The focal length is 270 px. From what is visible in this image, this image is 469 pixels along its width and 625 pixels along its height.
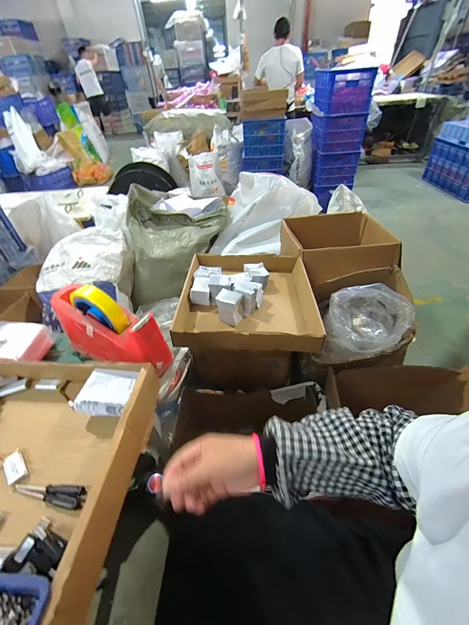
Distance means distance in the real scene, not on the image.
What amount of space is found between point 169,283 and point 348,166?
2002mm

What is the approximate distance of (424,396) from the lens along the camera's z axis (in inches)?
30.33

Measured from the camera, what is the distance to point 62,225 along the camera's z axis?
1.406m

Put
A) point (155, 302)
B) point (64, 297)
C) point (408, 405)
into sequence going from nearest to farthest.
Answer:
point (64, 297) → point (408, 405) → point (155, 302)

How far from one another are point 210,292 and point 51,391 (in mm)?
448

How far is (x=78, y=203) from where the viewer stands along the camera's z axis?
1918 millimetres

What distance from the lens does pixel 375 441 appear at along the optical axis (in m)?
0.316

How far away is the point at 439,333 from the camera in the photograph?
139.4 centimetres

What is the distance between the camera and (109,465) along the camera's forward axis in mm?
289

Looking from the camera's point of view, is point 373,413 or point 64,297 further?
point 64,297

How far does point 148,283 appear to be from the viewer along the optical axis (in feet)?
4.041

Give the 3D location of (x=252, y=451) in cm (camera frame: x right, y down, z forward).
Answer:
(2.1, 16.2, 31.2)

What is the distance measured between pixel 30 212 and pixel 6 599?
1.808 m

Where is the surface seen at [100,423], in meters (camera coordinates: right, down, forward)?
(-0.188, 0.156, 0.375)

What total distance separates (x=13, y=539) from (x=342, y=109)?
2820mm

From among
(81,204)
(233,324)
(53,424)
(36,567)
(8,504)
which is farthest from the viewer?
(81,204)

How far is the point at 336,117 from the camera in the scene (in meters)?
2.140

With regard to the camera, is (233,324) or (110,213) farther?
(110,213)

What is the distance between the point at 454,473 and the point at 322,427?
16.4cm

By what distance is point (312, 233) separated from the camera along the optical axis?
45.02 inches

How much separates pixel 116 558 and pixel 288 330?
895 mm

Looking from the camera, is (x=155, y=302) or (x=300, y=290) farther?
(x=155, y=302)

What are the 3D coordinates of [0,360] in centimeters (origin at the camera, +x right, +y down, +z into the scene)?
(-35.8, 7.4, 40.9)
